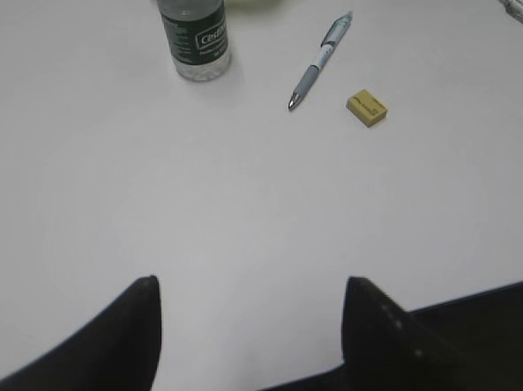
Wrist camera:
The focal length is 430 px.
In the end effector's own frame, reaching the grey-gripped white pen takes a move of 7.4 cm right, 4.2 cm up and 35.2 cm forward.
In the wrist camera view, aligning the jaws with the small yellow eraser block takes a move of 11.1 cm right and 0.4 cm up.
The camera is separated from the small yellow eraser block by 40.0 cm.
